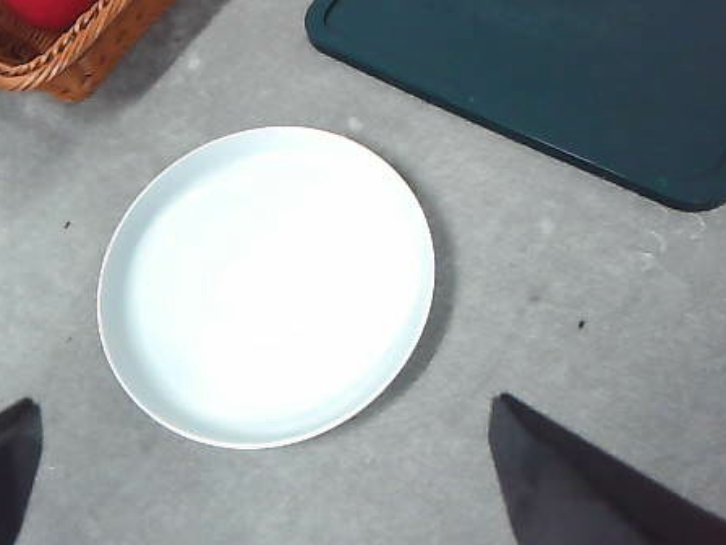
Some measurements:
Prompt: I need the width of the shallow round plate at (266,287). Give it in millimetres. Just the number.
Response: 185

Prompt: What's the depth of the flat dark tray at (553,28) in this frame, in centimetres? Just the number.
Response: 43.0

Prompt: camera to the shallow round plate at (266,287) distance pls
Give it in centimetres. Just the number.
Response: 40.3

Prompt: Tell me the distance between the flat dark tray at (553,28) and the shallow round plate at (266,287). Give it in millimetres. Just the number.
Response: 227

